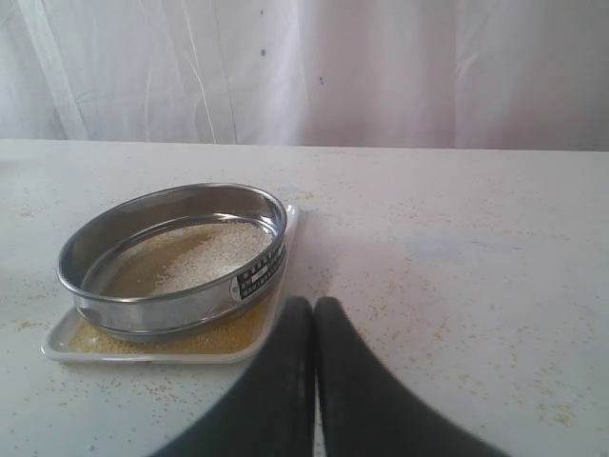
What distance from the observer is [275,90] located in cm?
81.4

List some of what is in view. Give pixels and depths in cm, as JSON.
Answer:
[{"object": "tray", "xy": [143, 351], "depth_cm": 38.3}, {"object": "sieve", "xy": [171, 257], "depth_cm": 49.5}]

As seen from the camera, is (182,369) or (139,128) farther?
(139,128)

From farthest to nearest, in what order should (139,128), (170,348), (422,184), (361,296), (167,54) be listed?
(139,128), (167,54), (422,184), (361,296), (170,348)

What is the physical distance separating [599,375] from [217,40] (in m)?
0.722

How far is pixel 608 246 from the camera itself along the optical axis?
454 millimetres

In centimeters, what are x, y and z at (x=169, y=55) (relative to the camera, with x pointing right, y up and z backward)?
(-24.2, 27.8, -85.2)

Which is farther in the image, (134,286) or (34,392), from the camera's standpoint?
(134,286)

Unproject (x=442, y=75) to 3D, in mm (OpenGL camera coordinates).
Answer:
(210, 203, -714)

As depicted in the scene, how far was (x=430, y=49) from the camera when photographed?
70.2 cm

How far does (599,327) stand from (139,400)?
0.351m

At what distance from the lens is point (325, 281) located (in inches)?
17.63

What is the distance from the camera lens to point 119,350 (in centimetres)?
38.8

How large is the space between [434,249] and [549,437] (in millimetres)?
212

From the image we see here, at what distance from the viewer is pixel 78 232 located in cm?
46.0

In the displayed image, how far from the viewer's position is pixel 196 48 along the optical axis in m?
0.828

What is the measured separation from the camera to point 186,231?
54.1 centimetres

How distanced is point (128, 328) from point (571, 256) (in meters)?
0.400
